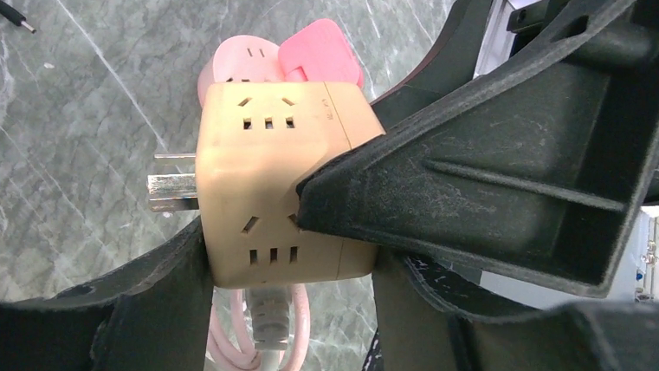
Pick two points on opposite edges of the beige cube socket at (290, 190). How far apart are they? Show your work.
True size ≈ 6.6 cm
Edges: (290, 82), (290, 283)
Size in pixels = 283 − 82 = 201 px
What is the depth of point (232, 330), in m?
0.29
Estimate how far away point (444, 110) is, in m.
0.10
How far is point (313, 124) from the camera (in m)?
0.11
